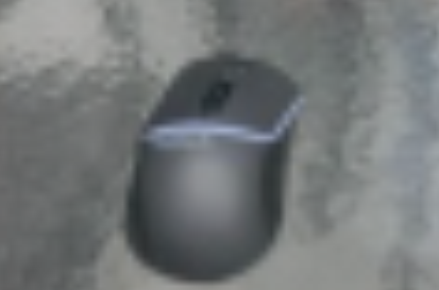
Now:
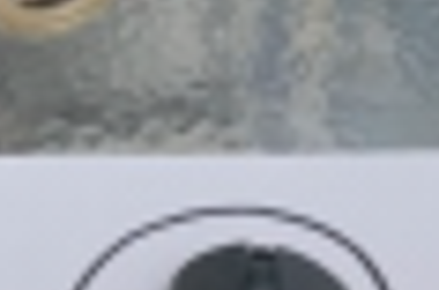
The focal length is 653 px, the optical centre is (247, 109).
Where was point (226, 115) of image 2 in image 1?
out of view
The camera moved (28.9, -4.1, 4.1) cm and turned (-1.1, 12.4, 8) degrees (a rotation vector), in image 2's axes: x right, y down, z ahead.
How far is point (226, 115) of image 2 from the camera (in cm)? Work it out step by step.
Match in image 1: out of view, so can't triangulate
Depth ~ 28.8 cm
